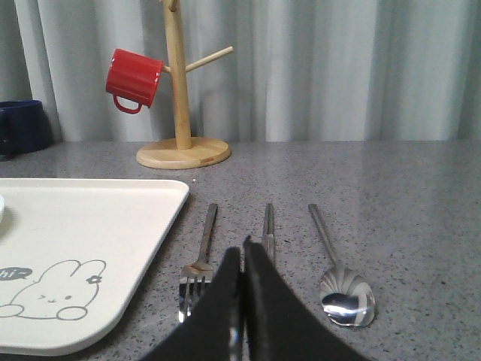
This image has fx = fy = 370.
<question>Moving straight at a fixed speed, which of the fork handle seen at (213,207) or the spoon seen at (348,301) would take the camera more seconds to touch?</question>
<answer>the fork handle</answer>
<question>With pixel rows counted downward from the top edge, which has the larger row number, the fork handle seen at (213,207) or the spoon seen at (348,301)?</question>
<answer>the spoon</answer>
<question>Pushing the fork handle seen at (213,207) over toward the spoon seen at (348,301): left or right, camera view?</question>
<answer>right</answer>
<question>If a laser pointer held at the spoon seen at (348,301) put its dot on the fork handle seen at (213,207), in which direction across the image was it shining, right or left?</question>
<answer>left</answer>
